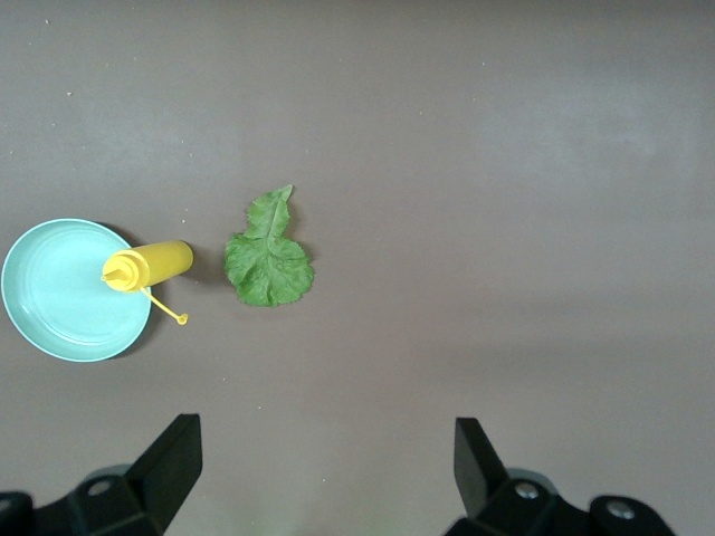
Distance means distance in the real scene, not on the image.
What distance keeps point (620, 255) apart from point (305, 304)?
45.7cm

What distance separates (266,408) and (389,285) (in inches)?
10.18

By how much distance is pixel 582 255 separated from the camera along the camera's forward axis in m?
0.614

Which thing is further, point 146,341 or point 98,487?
point 146,341

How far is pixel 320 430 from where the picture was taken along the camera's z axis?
2.126 ft

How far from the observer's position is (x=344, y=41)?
0.562 metres

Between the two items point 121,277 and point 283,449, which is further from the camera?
point 283,449

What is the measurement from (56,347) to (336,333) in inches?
15.43

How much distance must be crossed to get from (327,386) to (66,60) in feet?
1.846

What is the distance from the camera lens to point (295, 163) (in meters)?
0.586

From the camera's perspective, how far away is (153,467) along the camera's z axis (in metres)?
0.116

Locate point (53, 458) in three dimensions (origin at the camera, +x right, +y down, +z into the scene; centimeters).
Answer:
(-46.3, 28.5, 64.6)

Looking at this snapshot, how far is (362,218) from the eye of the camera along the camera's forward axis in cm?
59.9

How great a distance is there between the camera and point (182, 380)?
63.1cm

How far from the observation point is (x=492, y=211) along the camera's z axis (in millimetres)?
602

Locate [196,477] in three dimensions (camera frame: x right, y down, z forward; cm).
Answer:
(-5.5, 6.9, 14.4)

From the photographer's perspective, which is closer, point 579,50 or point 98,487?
point 98,487
